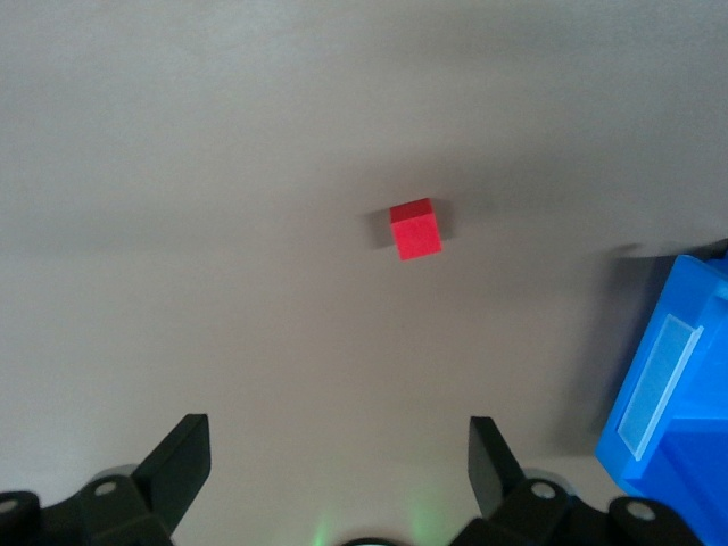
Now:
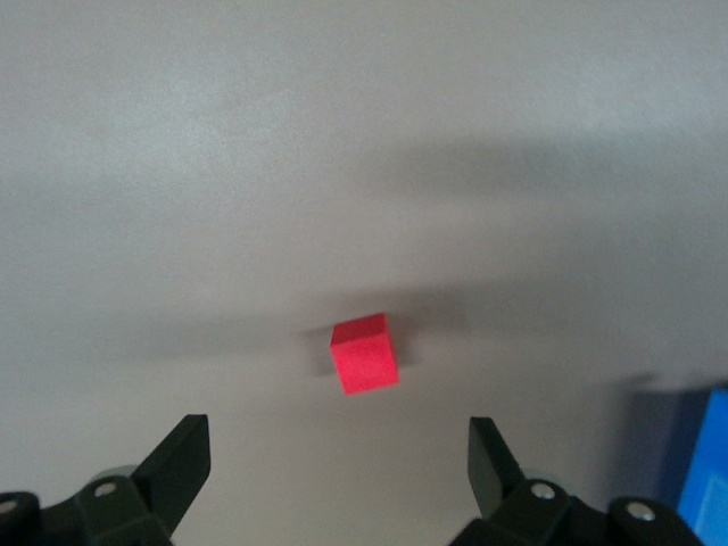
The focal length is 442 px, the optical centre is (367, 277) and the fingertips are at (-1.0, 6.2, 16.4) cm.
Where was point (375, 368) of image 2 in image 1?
[423, 239]
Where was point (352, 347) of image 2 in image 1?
[405, 223]
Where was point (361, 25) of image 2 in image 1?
out of view
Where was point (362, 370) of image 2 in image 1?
[413, 240]
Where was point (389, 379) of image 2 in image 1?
[434, 248]
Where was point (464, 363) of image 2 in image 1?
[492, 236]
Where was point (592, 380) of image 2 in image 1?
[589, 249]
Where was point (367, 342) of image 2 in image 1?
[417, 220]
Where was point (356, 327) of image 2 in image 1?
[408, 209]
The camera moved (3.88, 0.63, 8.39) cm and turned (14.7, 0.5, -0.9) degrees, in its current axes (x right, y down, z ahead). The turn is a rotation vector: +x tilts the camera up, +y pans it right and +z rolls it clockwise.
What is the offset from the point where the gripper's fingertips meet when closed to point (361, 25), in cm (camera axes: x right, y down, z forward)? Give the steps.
In image 1: out of view, so can't triangulate
Estimated depth: about 23.8 cm
Right of the camera = (x - centre x) * depth / focal length = (361 - 367) * 23.8 / 442 = -0.3 cm
Down from the camera = (y - centre y) * depth / focal length = (25 - 277) * 23.8 / 442 = -13.6 cm
Offset = (right, down, depth) - fingertips = (-0.3, -13.6, 23.8) - (-1.0, 6.2, 16.4) = (0.7, -19.8, 7.4) cm
If I closed now, would that point be between the fingertips? no
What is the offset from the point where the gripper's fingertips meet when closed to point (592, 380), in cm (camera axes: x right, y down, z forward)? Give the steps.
In image 1: (589, 249)
Lens distortion: small, but the shift is too small to rely on once the turn is undone
Estimated depth: about 29.6 cm
Right of the camera: about 15.2 cm
Down from the camera: about 7.0 cm
Offset = (right, down, depth) - fingertips = (15.2, 7.0, 29.6) - (-1.0, 6.2, 16.4) = (16.2, 0.8, 13.2) cm
If I closed now, would that point be between the fingertips? no
